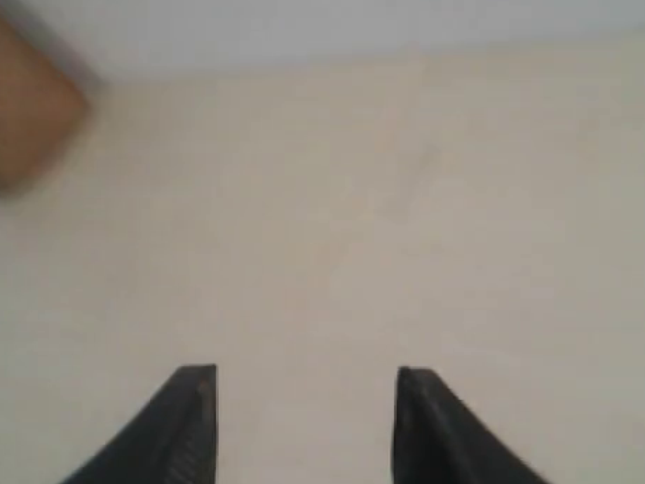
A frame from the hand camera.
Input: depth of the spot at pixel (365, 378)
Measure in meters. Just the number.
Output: 0.525
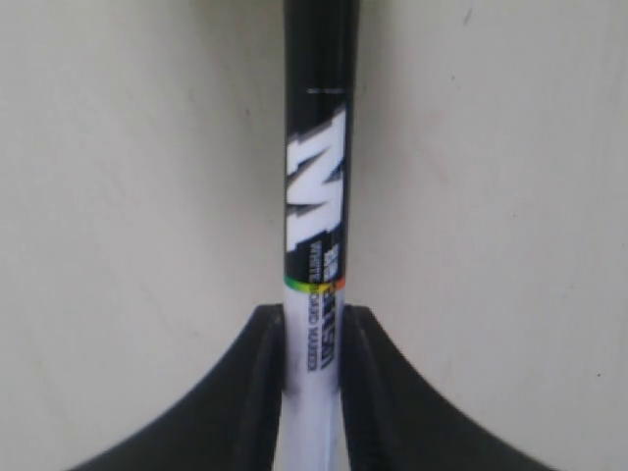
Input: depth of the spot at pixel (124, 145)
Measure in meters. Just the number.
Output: 0.149
